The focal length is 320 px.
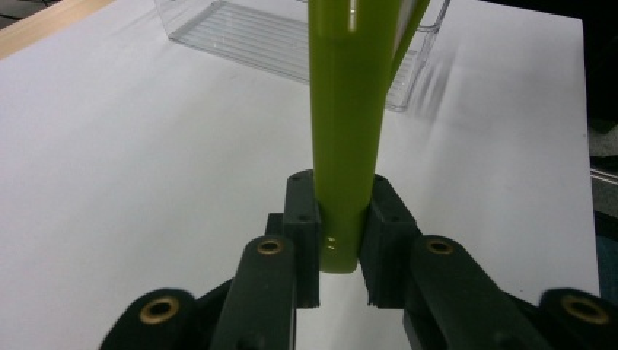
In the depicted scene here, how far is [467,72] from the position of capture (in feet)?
1.043

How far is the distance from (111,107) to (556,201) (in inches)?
14.05

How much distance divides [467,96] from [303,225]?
277 mm

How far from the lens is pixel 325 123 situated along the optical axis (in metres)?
0.072

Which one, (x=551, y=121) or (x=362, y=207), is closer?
(x=362, y=207)

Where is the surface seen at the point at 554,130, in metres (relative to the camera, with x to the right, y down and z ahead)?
(0.214, -0.039, 0.273)

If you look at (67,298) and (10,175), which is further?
(10,175)

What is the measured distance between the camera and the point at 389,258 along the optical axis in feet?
0.255

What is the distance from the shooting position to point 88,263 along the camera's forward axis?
18.6 cm

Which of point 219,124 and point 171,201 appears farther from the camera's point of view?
point 219,124

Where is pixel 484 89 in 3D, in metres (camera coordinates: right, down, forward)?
(0.169, -0.082, 0.302)

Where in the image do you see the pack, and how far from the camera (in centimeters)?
(349, 124), 7.1 centimeters

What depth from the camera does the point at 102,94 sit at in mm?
274

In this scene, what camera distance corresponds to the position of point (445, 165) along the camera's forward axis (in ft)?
0.800

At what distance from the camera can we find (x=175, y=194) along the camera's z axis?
217mm

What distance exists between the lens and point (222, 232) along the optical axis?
20.2 cm

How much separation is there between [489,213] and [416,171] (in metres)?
0.057

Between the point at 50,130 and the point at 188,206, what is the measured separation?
0.458 ft
